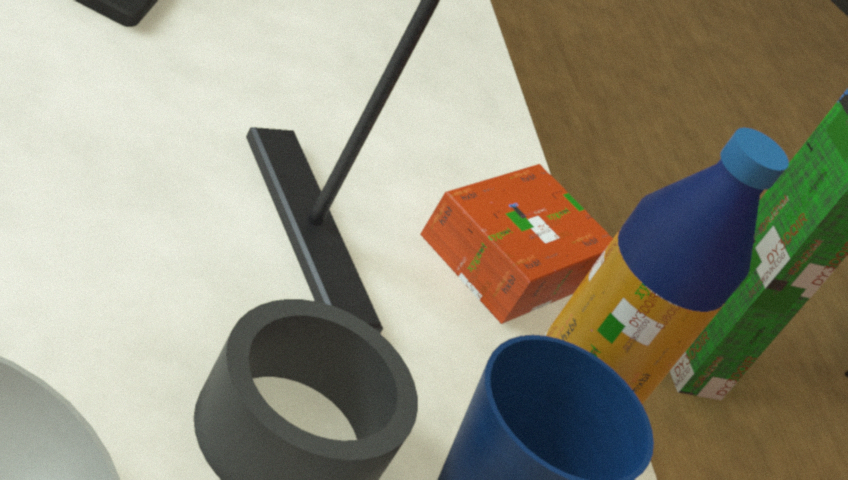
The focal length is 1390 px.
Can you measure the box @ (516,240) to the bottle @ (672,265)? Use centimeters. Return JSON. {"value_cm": 15.6}
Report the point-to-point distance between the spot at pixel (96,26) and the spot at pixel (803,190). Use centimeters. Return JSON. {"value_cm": 143.6}
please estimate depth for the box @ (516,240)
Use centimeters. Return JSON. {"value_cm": 82.3}
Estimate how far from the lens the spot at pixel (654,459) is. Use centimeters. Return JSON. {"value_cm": 212.5}
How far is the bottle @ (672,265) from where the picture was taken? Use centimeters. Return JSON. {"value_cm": 68.3}
